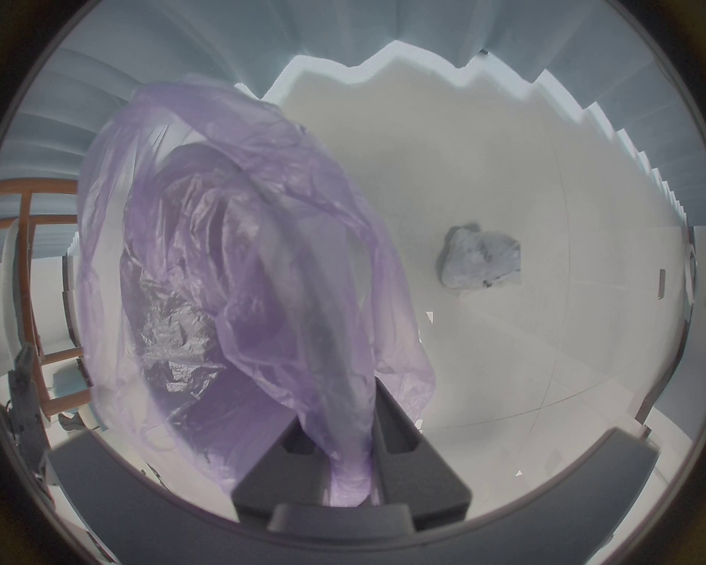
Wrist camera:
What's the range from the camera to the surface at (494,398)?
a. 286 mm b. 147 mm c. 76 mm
a. 286 mm
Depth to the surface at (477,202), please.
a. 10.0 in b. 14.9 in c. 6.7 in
a. 10.0 in
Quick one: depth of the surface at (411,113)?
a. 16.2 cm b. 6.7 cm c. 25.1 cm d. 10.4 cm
c. 25.1 cm
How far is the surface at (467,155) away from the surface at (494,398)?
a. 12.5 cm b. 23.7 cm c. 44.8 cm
c. 44.8 cm
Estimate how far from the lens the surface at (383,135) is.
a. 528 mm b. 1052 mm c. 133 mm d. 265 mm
d. 265 mm
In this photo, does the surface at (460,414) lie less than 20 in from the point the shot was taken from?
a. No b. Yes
b. Yes
